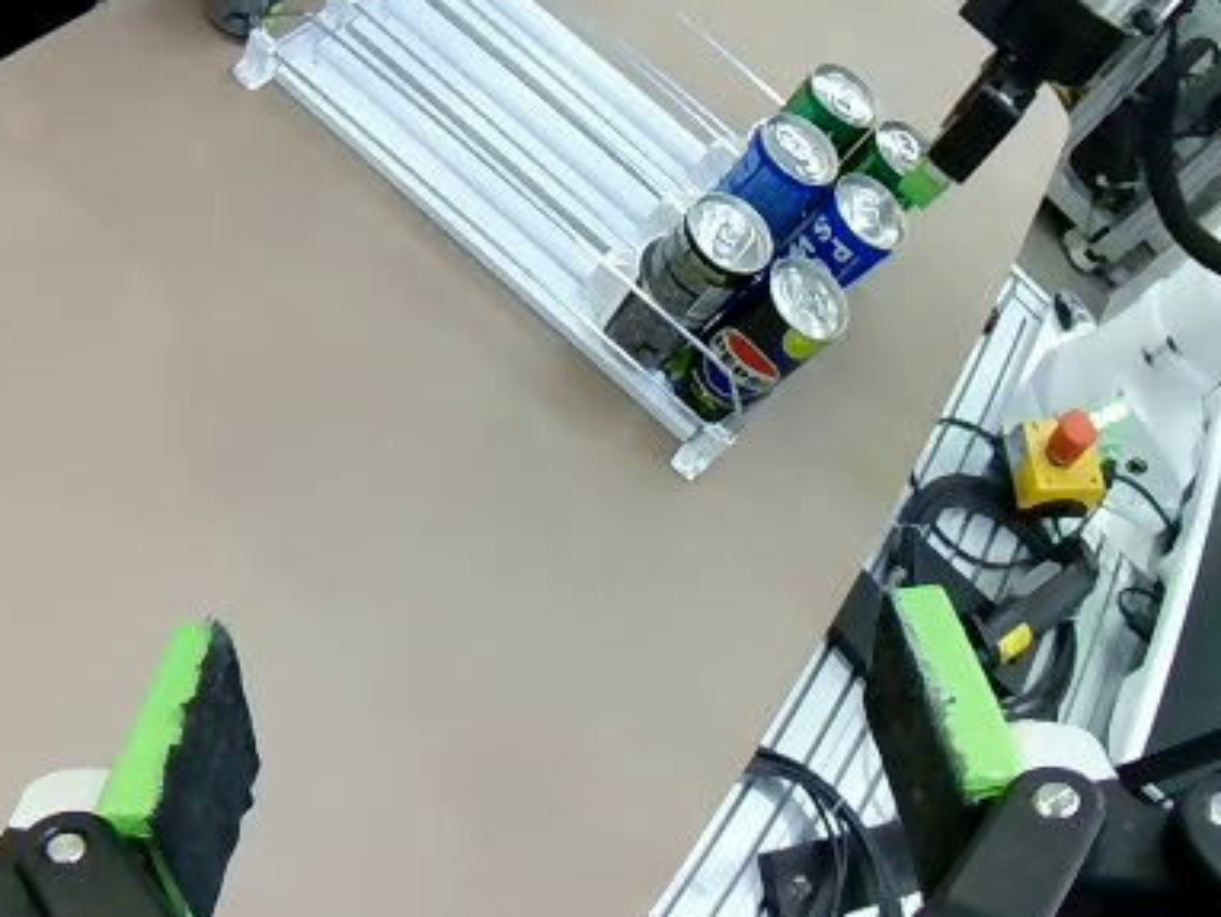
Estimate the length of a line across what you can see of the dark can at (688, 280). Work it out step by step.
Actual size: about 5.3 cm
Endpoints: (651, 243), (719, 311)
Apparent size = sqrt((719 - 651)^2 + (311 - 243)^2) = 96 px
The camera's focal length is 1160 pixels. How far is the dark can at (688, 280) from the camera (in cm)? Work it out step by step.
Distance = focal length * actual size / apparent size = 1160 * 5.3 / 96 = 64.0 cm
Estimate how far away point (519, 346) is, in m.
0.681
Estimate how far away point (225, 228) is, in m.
0.650
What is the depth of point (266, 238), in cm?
65.7
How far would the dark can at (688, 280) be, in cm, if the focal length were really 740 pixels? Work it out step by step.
Distance = focal length * actual size / apparent size = 740 * 5.3 / 96 = 40.9 cm
